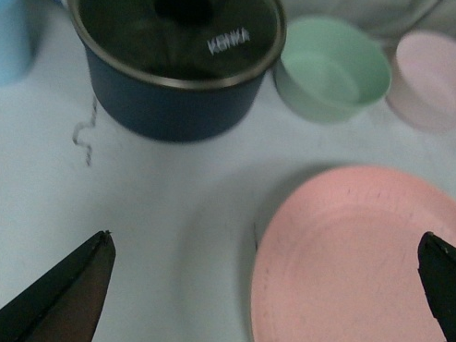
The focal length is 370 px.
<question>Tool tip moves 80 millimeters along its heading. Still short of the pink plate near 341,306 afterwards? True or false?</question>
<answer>True.</answer>
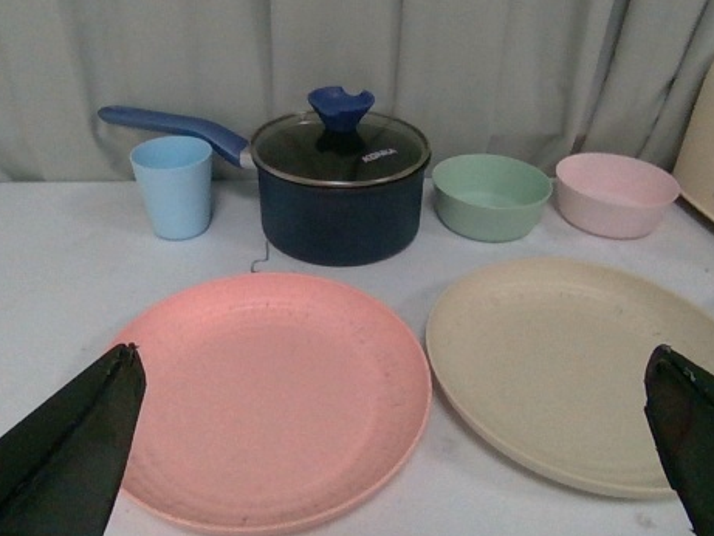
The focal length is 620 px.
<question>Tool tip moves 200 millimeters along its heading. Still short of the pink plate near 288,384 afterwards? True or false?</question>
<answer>True.</answer>
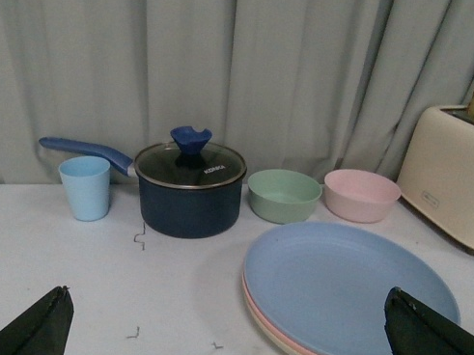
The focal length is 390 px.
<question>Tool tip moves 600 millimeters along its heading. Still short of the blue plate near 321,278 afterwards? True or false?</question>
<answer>False.</answer>
